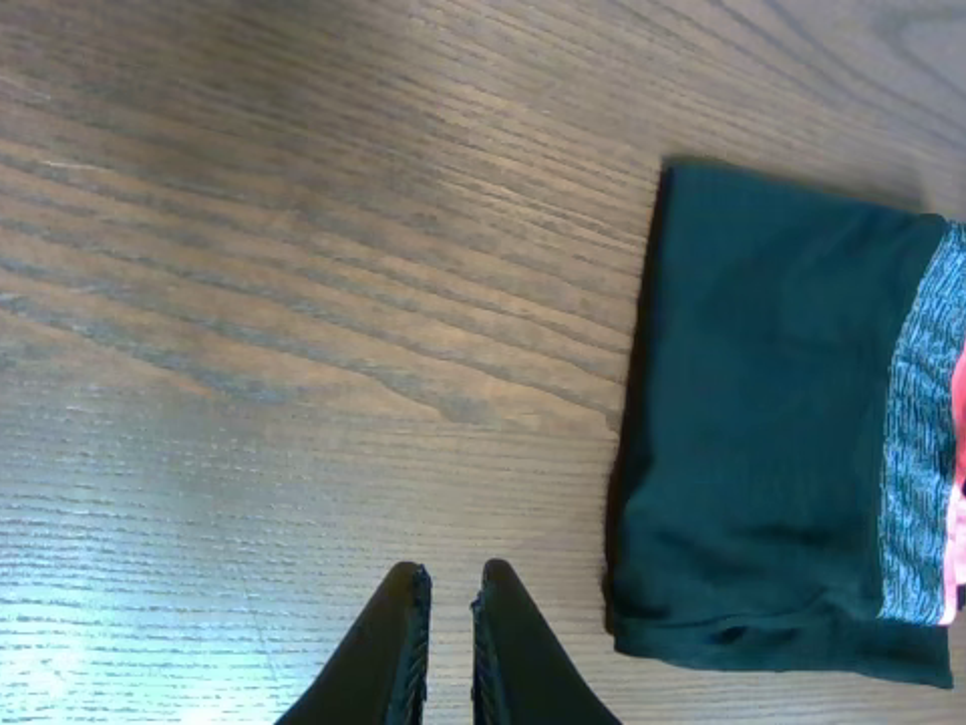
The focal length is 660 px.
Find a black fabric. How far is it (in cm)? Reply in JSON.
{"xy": [791, 262], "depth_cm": 32.8}
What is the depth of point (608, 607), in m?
0.298
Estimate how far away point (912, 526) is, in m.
0.345
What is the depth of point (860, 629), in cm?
35.3
